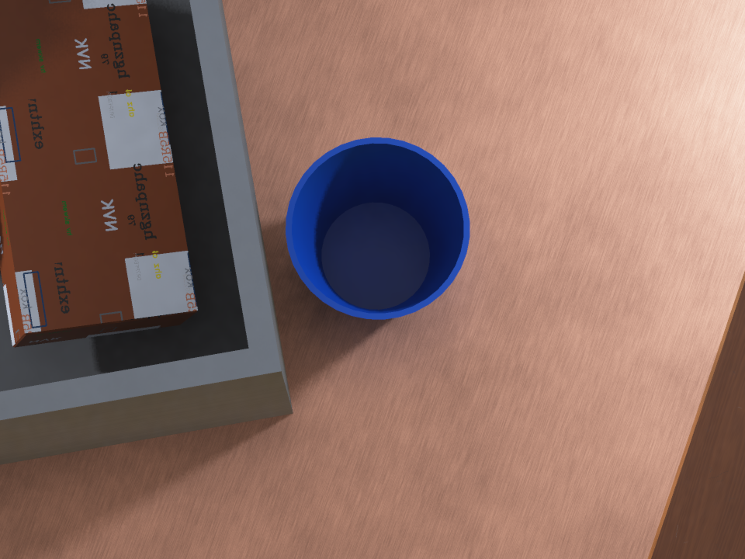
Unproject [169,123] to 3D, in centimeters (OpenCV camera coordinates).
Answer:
(-10.7, -8.3, 126.2)

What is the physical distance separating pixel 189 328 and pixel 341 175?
0.122 metres

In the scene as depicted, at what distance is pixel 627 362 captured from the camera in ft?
4.100

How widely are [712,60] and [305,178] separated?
0.250 meters

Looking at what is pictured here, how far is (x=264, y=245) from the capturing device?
125.5 centimetres

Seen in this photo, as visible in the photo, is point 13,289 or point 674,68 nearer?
point 13,289

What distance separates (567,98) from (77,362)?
0.294m

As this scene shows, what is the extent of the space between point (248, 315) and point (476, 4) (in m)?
0.315

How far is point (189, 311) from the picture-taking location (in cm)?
120.7

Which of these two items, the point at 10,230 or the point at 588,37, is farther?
the point at 588,37

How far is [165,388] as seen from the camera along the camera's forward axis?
102.5 centimetres

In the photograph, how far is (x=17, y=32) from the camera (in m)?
1.207

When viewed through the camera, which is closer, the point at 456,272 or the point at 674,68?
the point at 456,272

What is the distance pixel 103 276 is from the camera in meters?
1.197

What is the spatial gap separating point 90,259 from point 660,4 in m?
0.336

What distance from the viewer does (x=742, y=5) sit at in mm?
1277

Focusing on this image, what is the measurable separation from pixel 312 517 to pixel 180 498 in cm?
6.9

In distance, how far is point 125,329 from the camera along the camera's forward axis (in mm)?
1226

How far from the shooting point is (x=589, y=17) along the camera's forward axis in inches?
50.20

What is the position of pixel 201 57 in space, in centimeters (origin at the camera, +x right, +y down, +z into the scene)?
(-7.5, -9.7, 104.5)

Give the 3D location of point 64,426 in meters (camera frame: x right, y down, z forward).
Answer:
(-0.142, 0.068, 1.099)
